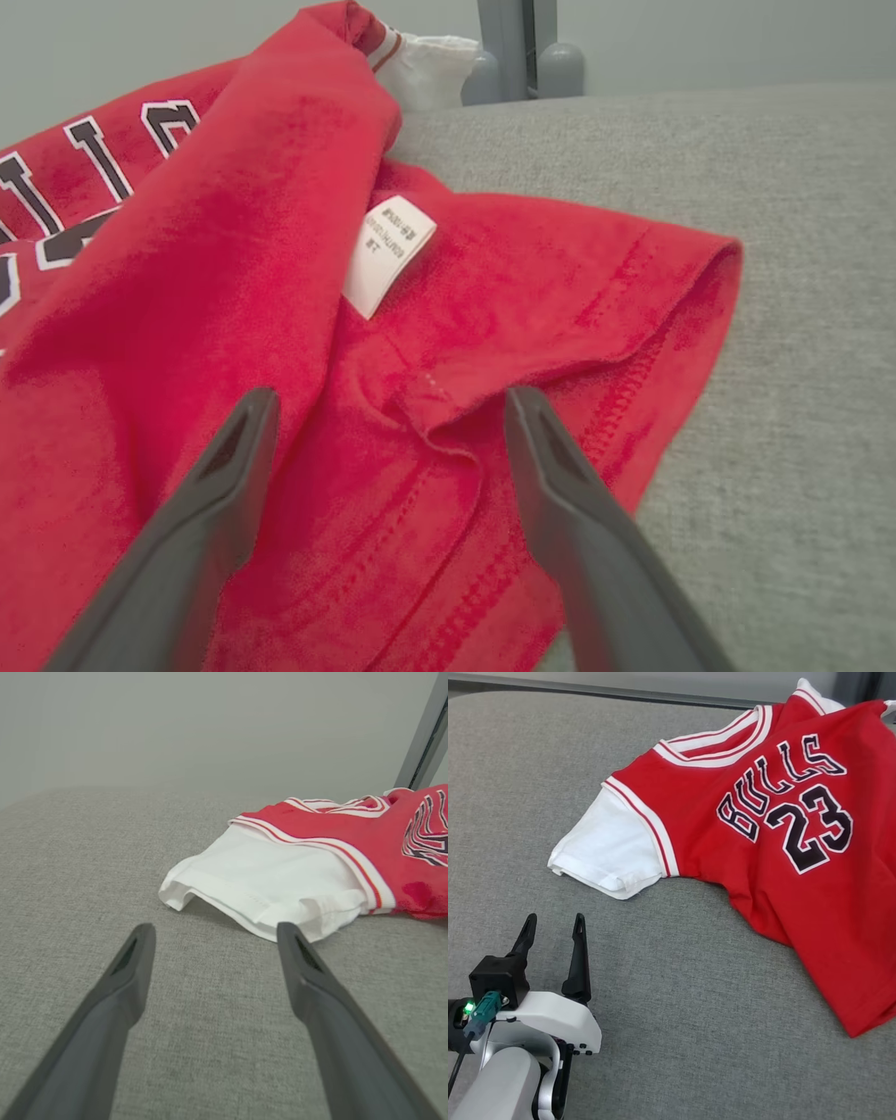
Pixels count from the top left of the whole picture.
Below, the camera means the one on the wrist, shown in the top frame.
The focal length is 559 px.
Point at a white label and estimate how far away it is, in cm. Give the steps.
Position in the image: (391, 251)
Edge pixels: (345, 296), (413, 205)
Apparent span = sqrt((413 - 345)**2 + (296 - 205)**2) = 114 px
Physical span ~ 3.0 cm
Distance from the camera = focal length * physical span / apparent span = 559 * 3.0 / 114 = 14.7 cm
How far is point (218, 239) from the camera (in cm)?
14.2
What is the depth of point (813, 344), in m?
0.116
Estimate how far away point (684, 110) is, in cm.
19.5
